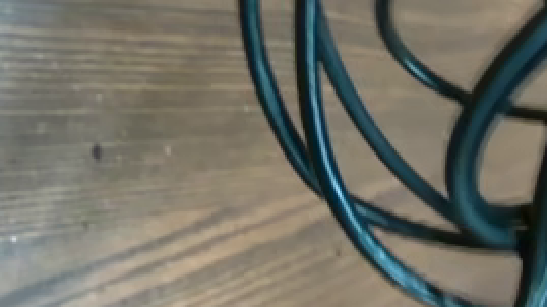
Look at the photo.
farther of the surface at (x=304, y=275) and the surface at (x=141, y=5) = the surface at (x=304, y=275)
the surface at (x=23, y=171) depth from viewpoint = 25cm
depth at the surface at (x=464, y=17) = 40cm
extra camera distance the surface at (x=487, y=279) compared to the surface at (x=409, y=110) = 9cm
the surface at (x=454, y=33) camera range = 39cm
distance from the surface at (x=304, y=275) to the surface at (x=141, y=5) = 17cm
